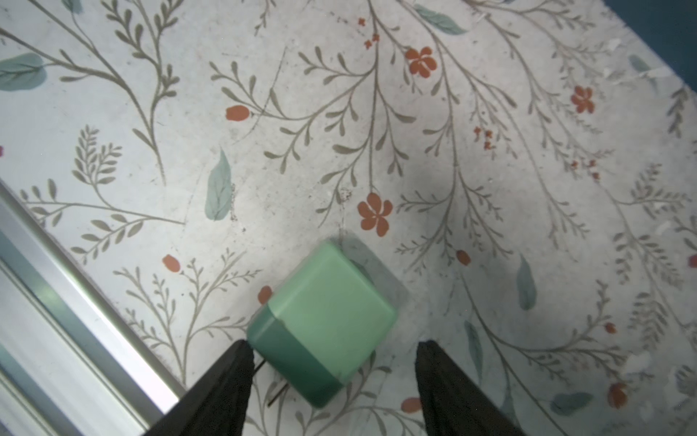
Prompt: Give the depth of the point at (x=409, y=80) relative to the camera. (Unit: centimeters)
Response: Around 12.0 centimeters

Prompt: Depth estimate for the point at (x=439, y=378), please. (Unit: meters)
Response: Around 0.083 meters

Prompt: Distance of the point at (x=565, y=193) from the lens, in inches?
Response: Around 4.9 inches

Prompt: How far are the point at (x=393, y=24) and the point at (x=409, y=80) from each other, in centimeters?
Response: Around 2.7 centimeters

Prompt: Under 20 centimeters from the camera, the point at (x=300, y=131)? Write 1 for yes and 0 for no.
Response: 1

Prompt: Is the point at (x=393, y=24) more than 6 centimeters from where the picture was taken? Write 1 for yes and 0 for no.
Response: 1

